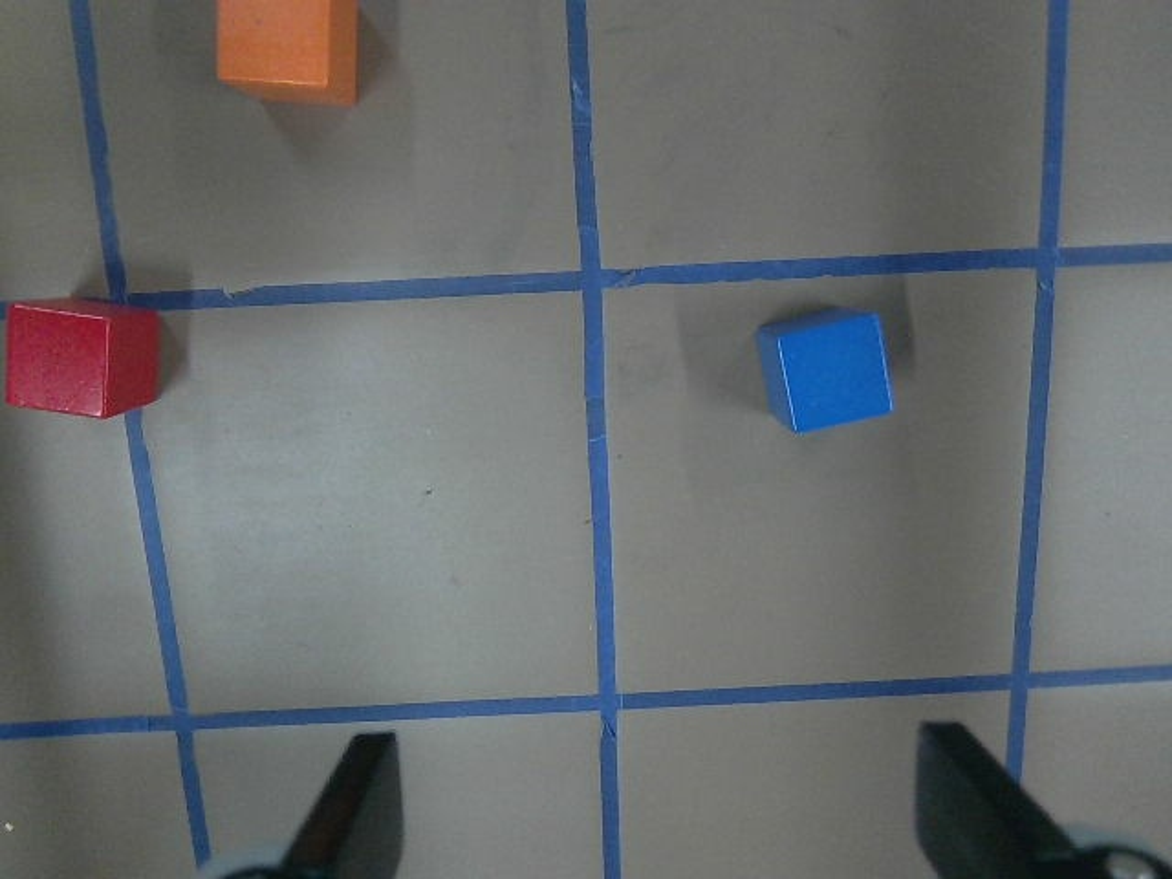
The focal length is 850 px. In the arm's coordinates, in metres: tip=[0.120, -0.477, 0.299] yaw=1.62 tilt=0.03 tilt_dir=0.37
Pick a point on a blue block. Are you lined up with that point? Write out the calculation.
Blue block: at (824, 361)
Where the gripper would land: (608, 469)
Gap right in the picture: about 0.102 m
Gap up in the picture: about 0.058 m
Picture right, in the arm's axes = (cos(yaw), sin(yaw)) = (cos(1.62), sin(1.62)) = (-0.049, 0.999)
Picture up, in the arm's axes = (-sin(yaw), cos(yaw)) = (-0.999, -0.049)
Move = gap right * picture right + gap up * picture up = 0.102 * (-0.049, 0.999) + 0.058 * (-0.999, -0.049) = (-0.063, 0.099) m
Target = tip + move = (0.120, -0.477) + (-0.063, 0.099) = (0.057, -0.378) m
Length of the move = sqrt((-0.063)^2 + 0.099^2) = 0.117 m
Lined up (within 0.02 m)? 0.117 >= 0.02, so no
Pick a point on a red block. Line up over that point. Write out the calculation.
Red block: at (83, 358)
Where the gripper would land: (608, 469)
Gap right in the picture: about -0.247 m
Gap up in the picture: about 0.068 m
Picture right, in the arm's axes = (cos(yaw), sin(yaw)) = (cos(1.62), sin(1.62)) = (-0.049, 0.999)
Picture up, in the arm's axes = (-sin(yaw), cos(yaw)) = (-0.999, -0.049)
Move = gap right * picture right + gap up * picture up = -0.247 * (-0.049, 0.999) + 0.068 * (-0.999, -0.049) = (-0.056, -0.250) m
Target = tip + move = (0.120, -0.477) + (-0.056, -0.250) = (0.064, -0.727) m
Length of the move = sqrt((-0.056)^2 + (-0.250)^2) = 0.256 m
Lined up to begin with (within 0.02 m)? 0.256 >= 0.02, so no
